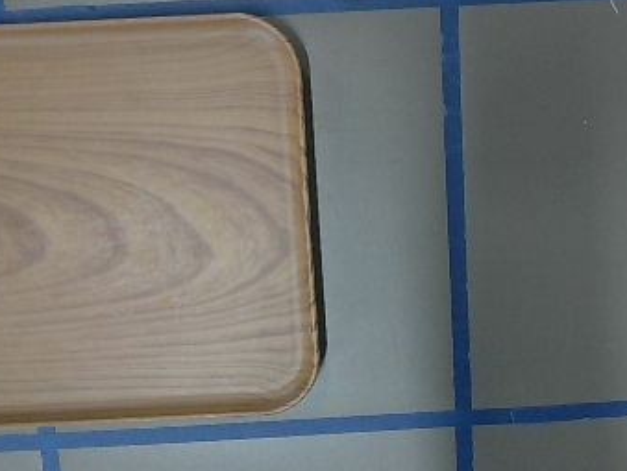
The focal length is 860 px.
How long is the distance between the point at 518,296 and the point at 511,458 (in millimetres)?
100

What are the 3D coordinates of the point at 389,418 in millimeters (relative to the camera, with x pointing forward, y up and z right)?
(504, -108, 45)

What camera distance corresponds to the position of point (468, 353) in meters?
0.494

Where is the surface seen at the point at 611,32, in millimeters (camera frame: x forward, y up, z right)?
(455, 111, 162)

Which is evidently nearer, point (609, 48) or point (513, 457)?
point (609, 48)

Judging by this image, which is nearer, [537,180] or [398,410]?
[537,180]

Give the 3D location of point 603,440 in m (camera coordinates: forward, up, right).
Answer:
(0.498, -0.122, 0.172)

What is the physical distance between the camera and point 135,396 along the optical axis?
1.677 feet

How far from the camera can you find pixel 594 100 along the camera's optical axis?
46.2cm

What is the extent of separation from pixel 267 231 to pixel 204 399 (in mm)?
107

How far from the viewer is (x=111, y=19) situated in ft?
1.551

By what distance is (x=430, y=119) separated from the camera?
471mm

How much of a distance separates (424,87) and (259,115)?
0.092 meters

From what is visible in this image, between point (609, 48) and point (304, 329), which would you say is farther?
point (304, 329)

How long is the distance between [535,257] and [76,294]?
0.859ft

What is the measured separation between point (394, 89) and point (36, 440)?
29.3 centimetres

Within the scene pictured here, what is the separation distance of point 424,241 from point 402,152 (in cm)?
5.2

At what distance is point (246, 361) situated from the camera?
0.502m

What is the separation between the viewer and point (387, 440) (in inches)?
19.96

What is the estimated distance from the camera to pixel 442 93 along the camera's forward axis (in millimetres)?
468

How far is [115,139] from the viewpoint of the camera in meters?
0.484
